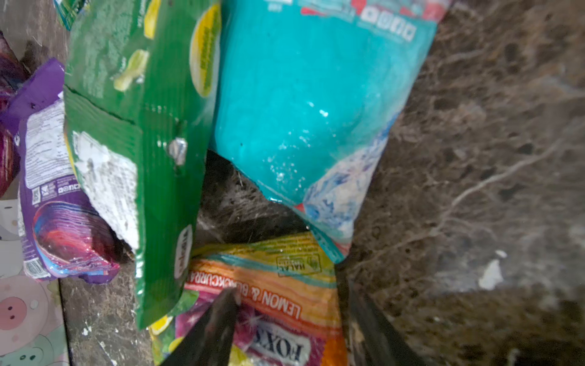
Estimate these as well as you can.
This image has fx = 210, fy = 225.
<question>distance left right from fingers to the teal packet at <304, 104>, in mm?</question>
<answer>5 mm to the right</answer>
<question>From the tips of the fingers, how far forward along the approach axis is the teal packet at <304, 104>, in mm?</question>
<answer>10 mm</answer>
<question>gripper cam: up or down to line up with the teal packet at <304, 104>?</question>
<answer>up</answer>
